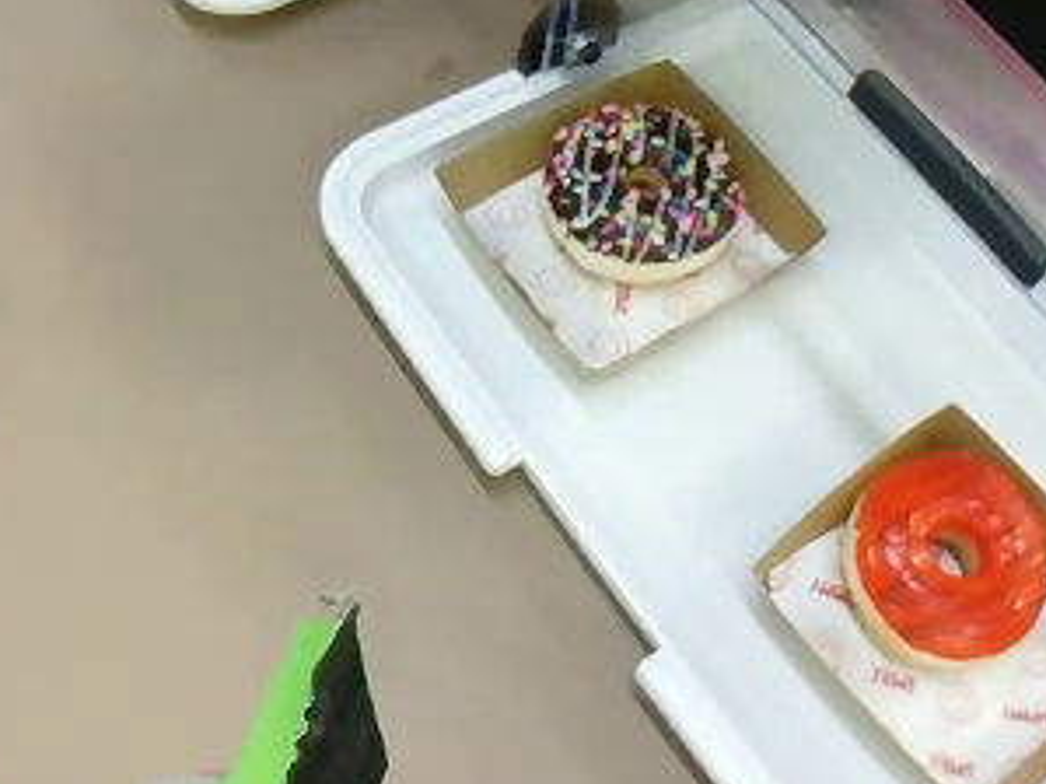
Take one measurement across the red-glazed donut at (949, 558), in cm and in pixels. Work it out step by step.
True size ≈ 9.0 cm
Edges: (921, 455), (972, 658)
Size in the image = √((972 − 921)² + (658 − 455)²) = 209 px
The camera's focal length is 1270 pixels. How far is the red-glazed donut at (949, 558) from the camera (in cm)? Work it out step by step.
Distance from the camera = focal length × true size / size in the image = 1270 × 9.0 / 209 = 54.7 cm
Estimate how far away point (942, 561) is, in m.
0.525
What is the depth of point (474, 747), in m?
0.479
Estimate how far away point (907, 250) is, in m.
0.638
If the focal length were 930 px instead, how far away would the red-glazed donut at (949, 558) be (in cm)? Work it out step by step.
Distance from the camera = focal length × true size / size in the image = 930 × 9.0 / 209 = 40.0 cm
